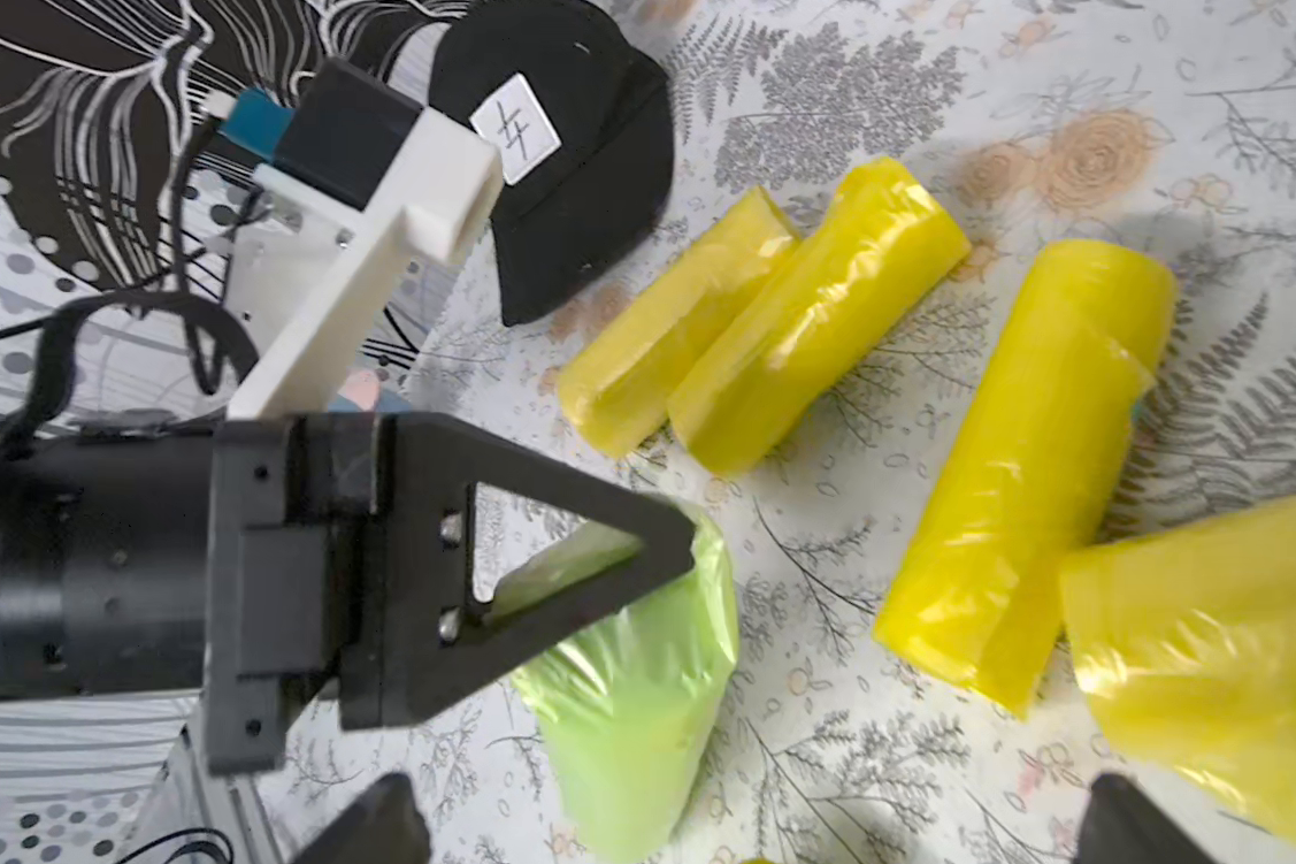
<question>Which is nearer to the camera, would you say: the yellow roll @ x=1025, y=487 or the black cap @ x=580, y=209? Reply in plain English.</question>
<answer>The yellow roll is the nearer one.</answer>
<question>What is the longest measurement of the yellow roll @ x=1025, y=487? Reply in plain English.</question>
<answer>12.9cm.</answer>
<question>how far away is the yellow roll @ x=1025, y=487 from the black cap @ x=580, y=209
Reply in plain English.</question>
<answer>About 35.5cm apart.</answer>
